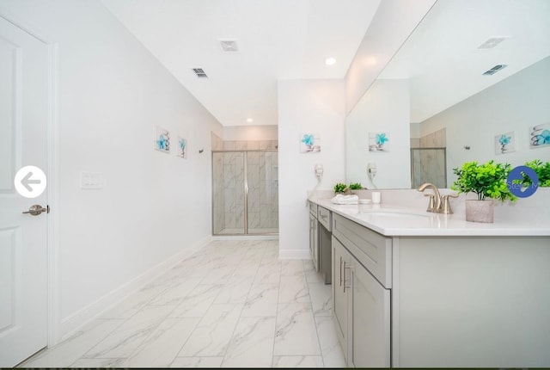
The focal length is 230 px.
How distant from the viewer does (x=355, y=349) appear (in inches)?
40.9

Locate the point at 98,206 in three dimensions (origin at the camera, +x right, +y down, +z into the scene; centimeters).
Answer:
(-142, 17, 184)

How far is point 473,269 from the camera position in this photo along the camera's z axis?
74 centimetres

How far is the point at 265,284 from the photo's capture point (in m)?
2.36

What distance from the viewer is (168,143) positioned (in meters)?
2.98

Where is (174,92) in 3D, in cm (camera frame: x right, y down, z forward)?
(-138, -126, 312)

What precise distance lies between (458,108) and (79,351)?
262 cm

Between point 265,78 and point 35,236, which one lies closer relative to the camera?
point 35,236

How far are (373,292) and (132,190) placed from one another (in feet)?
7.59

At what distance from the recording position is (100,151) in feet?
6.16

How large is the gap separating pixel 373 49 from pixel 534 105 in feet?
5.31

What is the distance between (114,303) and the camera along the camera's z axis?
196 centimetres

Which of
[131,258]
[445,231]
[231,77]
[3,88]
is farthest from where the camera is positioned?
[231,77]

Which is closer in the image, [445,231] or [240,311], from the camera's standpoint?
[445,231]

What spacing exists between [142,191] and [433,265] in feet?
8.44

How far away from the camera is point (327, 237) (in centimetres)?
231

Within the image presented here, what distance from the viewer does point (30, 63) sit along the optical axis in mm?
1366

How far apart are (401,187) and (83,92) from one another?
2.58 m

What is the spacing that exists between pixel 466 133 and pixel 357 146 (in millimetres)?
1515

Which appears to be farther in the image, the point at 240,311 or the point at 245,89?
the point at 245,89

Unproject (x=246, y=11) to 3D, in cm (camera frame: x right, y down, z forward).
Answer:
(-26, -154, 203)

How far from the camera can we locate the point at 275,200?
5133 millimetres

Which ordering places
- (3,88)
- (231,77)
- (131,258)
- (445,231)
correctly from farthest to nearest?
(231,77)
(131,258)
(3,88)
(445,231)
